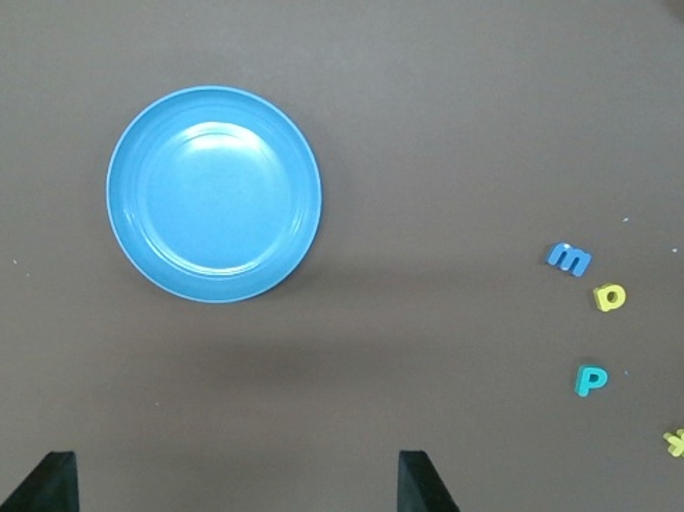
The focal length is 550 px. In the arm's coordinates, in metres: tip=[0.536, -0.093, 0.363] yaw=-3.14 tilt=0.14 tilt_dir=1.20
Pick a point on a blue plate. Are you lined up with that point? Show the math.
Blue plate: pixel (215, 197)
Where the gripper would land: (281, 243)
Error right in the picture ~ -0.062 m
Error up in the picture ~ 0.044 m
Picture right, in the arm's axes = (cos(yaw), sin(yaw)) = (cos(-3.14), sin(-3.14)) = (-1.000, -0.002)
Picture up, in the arm's axes = (-sin(yaw), cos(yaw)) = (0.002, -1.000)
Move = error right * picture right + error up * picture up = -0.062 * (-1.000, -0.002) + 0.044 * (0.002, -1.000) = (0.062, -0.044) m
Target = tip + move = (0.536, -0.093) + (0.062, -0.044) = (0.598, -0.137) m
Distance to move = sqrt(0.062**2 + (-0.044)**2) = 0.076 m
Lined up (within 0.02 m)? 0.076 >= 0.02, so no
